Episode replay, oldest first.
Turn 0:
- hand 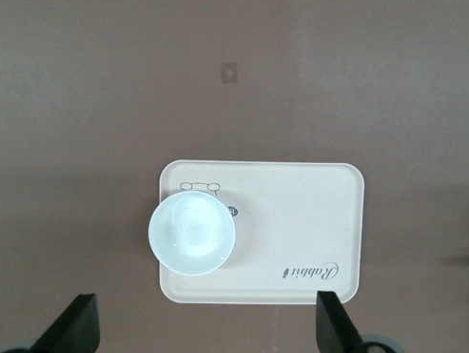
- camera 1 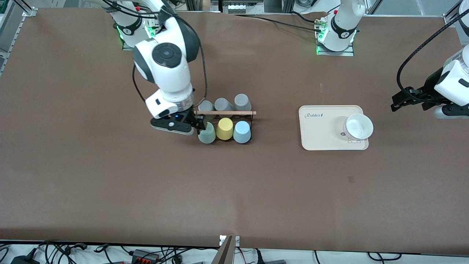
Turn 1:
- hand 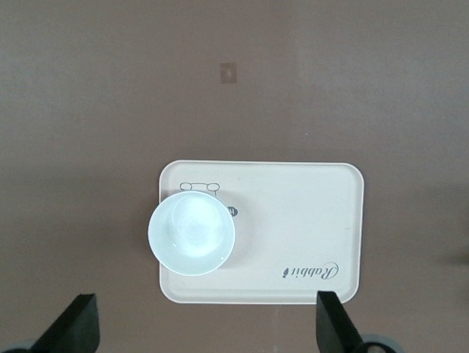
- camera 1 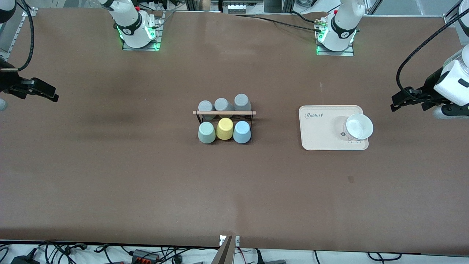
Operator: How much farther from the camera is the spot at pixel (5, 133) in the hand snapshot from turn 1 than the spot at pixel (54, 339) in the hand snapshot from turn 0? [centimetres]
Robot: 42.5cm.
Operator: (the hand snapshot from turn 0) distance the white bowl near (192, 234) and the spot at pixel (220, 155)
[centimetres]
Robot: 12.5cm.
